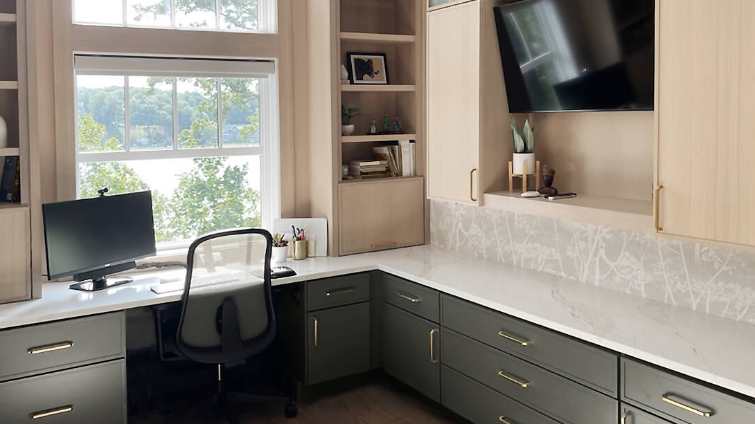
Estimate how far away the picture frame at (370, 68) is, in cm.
413.3
